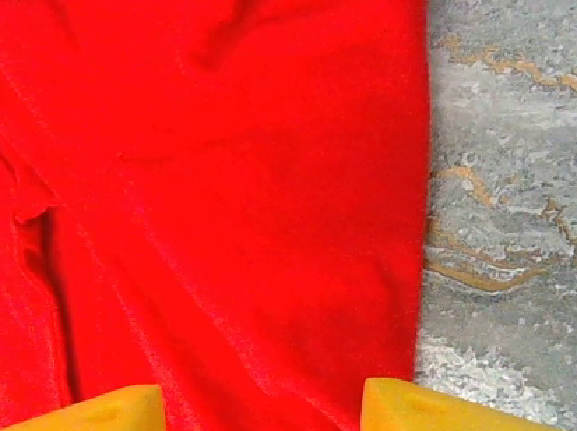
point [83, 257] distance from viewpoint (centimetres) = 18.8
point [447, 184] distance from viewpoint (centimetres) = 13.8
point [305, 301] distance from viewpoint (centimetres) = 14.9
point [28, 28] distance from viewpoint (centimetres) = 18.3
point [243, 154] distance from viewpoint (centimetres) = 15.4
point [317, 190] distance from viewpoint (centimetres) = 14.6
